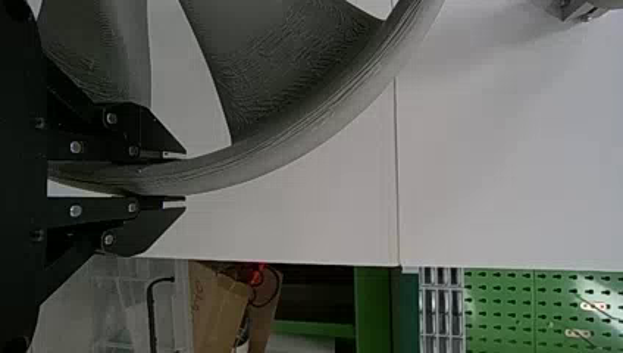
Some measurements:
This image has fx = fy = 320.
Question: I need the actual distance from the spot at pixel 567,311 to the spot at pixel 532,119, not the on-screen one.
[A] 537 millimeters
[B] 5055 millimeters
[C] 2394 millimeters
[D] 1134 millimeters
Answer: [D] 1134 millimeters

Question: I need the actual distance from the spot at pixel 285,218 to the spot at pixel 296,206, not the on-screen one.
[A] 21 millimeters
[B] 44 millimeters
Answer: [A] 21 millimeters

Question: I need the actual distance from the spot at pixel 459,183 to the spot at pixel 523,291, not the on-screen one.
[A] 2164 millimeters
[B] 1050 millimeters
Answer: [B] 1050 millimeters

